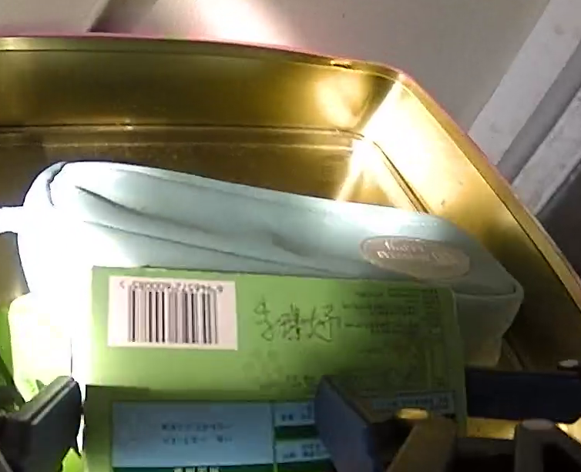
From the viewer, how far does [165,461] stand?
0.13 meters

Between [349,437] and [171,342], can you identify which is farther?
[171,342]

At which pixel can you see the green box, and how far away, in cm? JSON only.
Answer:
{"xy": [287, 345], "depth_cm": 14.9}

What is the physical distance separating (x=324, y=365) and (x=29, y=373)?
95mm

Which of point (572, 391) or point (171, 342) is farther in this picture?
point (572, 391)

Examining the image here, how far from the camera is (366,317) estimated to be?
160mm

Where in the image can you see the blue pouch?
(210,220)

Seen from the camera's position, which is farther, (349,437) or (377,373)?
(377,373)

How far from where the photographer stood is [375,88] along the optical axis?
13.79 inches

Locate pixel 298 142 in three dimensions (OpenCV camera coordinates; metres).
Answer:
(0.006, -0.059, 0.360)

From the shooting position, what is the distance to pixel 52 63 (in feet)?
0.83

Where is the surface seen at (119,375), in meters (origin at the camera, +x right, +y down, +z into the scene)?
(-0.041, 0.034, 0.131)

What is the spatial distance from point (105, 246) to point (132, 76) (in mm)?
140

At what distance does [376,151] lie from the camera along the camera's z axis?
0.38 m

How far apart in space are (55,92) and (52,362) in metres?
0.16

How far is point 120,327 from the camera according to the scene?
0.444 feet

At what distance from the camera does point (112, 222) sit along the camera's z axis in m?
0.18

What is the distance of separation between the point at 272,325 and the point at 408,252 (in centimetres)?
10.0

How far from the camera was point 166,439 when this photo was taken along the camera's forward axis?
130 millimetres
